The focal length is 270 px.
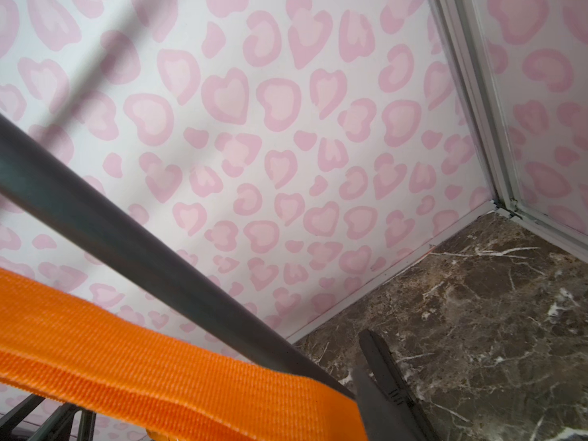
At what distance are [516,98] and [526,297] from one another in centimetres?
25.9

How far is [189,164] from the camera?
46.7cm

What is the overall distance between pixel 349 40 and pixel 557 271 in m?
0.418

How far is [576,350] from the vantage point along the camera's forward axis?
0.331m

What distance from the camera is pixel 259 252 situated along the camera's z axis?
22.18 inches

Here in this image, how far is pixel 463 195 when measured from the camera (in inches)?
20.27

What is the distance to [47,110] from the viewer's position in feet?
1.383

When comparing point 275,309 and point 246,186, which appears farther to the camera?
point 275,309

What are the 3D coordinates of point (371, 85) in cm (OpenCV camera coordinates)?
(10.9, -18.1, 39.9)

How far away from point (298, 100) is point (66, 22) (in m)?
0.352

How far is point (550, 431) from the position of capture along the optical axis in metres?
0.300

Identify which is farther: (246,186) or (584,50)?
(246,186)

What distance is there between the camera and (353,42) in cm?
37.0

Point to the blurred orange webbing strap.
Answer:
(92, 357)

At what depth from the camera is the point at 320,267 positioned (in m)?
0.579

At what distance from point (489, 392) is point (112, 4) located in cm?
68.4

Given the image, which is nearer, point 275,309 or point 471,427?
point 471,427

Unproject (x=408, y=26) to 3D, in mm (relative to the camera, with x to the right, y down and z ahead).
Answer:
(148, -239, 369)
